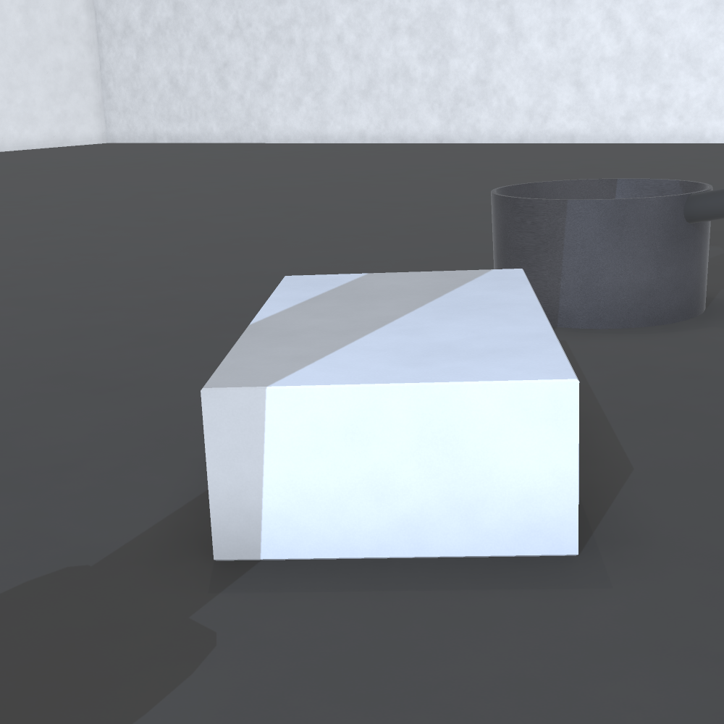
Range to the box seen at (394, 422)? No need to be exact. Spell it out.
seventeen inches
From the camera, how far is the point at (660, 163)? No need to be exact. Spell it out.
ninety inches
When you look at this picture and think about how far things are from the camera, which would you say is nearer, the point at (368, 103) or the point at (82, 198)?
the point at (82, 198)
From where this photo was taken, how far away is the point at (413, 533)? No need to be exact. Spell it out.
seventeen inches
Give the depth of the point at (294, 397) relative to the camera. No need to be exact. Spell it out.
seventeen inches
